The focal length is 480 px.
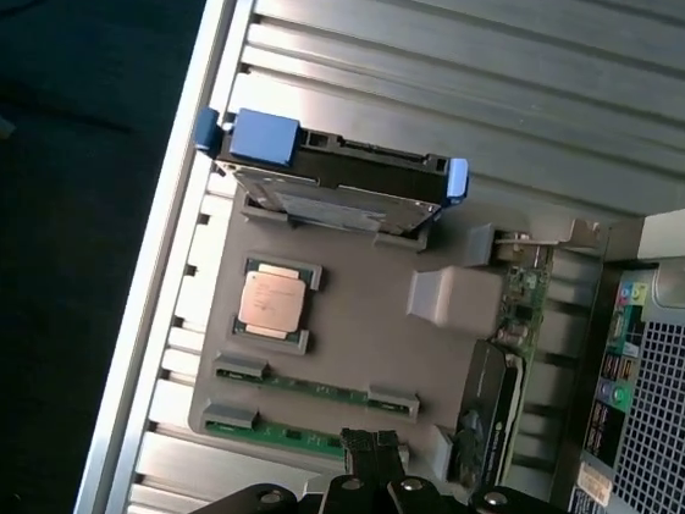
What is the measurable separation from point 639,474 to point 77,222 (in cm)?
127.4

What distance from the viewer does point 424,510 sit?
9.4 centimetres

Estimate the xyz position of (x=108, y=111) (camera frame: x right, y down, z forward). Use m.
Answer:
(-0.599, -0.371, 1.229)

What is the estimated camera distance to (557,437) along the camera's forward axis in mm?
356

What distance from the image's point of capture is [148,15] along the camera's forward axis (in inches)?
49.07

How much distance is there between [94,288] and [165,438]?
0.971m

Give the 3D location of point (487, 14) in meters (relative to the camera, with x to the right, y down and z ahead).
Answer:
(0.114, -0.191, 0.375)

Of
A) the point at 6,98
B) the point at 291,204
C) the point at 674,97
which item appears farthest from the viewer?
the point at 6,98

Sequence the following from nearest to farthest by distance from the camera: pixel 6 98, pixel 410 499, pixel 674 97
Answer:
pixel 410 499 → pixel 674 97 → pixel 6 98

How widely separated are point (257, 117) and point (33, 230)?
125.1 centimetres

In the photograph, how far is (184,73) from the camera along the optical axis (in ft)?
4.037

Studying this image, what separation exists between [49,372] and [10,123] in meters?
0.641

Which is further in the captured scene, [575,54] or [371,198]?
[575,54]

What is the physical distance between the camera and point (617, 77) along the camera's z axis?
37.2 cm

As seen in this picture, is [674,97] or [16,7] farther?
[16,7]

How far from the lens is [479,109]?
37.2cm

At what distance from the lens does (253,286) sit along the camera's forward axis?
0.340 metres

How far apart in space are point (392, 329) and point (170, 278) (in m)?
0.171

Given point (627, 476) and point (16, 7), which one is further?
point (16, 7)

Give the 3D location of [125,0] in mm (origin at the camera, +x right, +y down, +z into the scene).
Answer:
(-566, -668, 1252)

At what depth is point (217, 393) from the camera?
35.2 centimetres

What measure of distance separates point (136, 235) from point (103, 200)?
0.123 meters

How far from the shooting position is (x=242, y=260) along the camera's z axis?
13.55 inches
